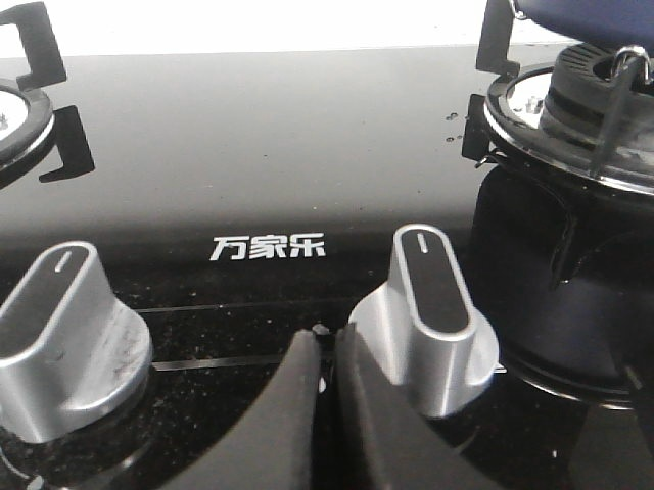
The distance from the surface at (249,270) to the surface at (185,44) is 39.2 centimetres.
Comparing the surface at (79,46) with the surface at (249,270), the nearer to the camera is the surface at (249,270).
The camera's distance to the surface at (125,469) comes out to 12.9 centimetres.
